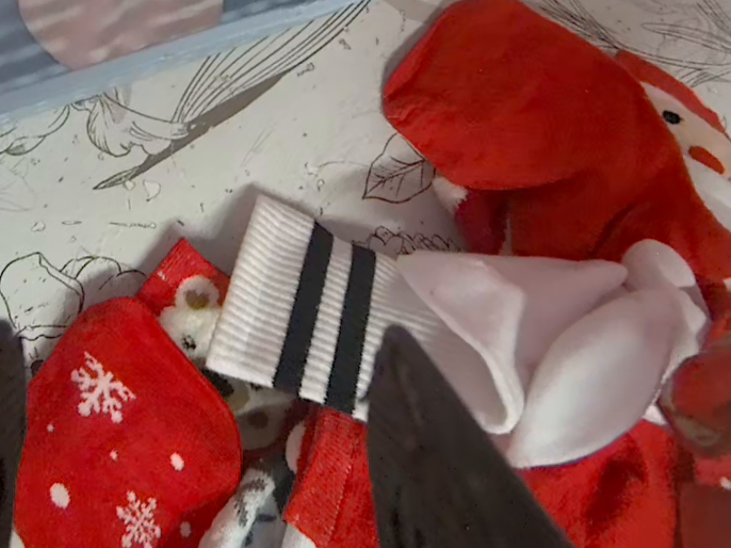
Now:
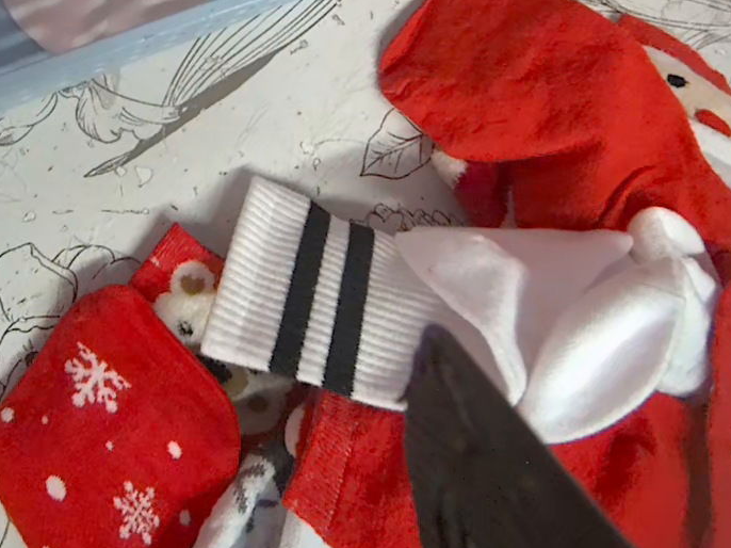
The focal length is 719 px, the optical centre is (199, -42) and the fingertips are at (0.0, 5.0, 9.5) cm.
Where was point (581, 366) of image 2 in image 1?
[573, 390]
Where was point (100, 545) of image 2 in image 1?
out of view
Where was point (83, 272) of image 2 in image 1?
[90, 283]
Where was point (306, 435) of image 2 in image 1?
[307, 451]
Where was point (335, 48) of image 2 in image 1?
[341, 72]
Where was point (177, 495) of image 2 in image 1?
[178, 506]
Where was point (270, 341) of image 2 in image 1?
[273, 357]
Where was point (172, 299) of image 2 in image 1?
[176, 312]
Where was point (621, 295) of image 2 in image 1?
[613, 323]
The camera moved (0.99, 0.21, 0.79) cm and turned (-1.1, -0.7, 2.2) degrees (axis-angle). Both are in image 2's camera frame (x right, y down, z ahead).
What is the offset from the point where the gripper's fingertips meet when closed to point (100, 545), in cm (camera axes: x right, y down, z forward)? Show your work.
In image 1: out of view, so can't triangulate
Estimated depth ≈ 23.4 cm
Right of the camera ≈ -3.2 cm
Down from the camera ≈ 17.9 cm
Offset = (right, down, depth) − fingertips = (-3.2, 17.9, 23.4) − (0.0, 5.0, 9.5) = (-3.2, 12.9, 13.9) cm
Between the fingers? no
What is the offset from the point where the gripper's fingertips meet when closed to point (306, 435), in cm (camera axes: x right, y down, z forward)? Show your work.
In image 1: (307, 451)
Lens distortion: small
Without the rotation = (307, 451) rotated by (1.1, 0.7, -2.2) degrees = (333, 427)
Disparity in x = 333 − 306 = 27 px
Pixels from centre = 333 − 199 = 134 px
Depth = (focal length × move right − pixels from centre × move ahead) / disparity = (719 × 0.99 − 134 × 0.79) / 27 = (711.81 − 105.86) / 27 = 605.95 / 27 = 22.4 cm
Right of the camera ≈ 3.4 cm
Down from the camera ≈ 14.0 cm
Offset = (right, down, depth) − fingertips = (3.4, 14.0, 22.4) − (0.0, 5.0, 9.5) = (3.4, 9.0, 12.9) cm
Between the fingers? no
